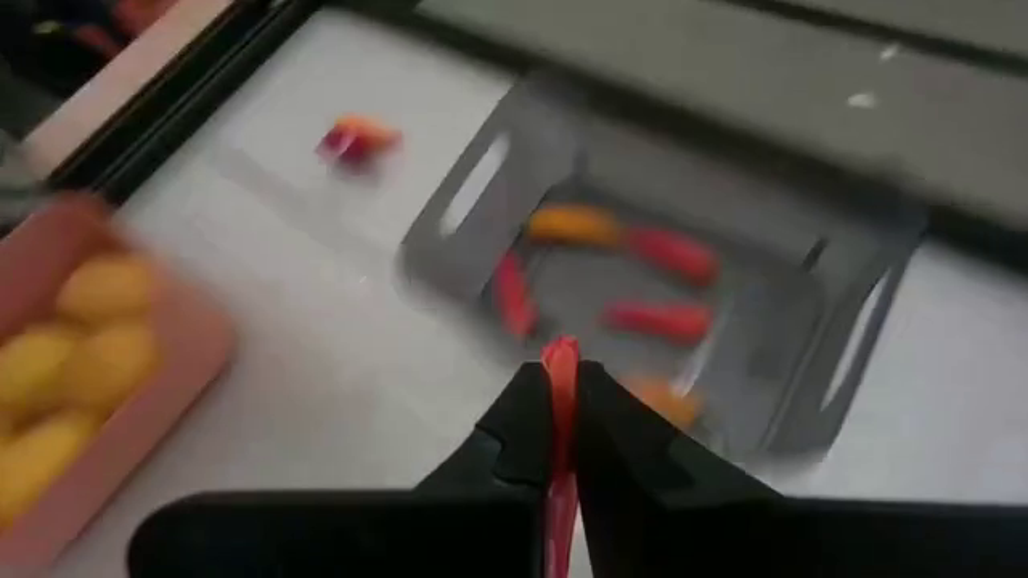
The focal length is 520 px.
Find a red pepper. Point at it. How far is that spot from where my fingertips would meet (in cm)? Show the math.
Where the fingertips would meet: at (565, 380), depth ≈ 10.9 cm
Red pepper: at (665, 248), depth ≈ 29.6 cm
Forward = object depth - fingertip depth = 29.6 - 10.9 = 18.7 cm
Right of the fingertips ≈ 7.5 cm
Down from the fingertips ≈ -4.3 cm
Distance = √(forward² + right² + down²) = √(18.7² + 7.5² + (-4.3)²) = 20.6 cm
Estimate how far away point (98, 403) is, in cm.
29.2
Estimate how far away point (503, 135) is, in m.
0.28
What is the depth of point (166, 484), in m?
0.31
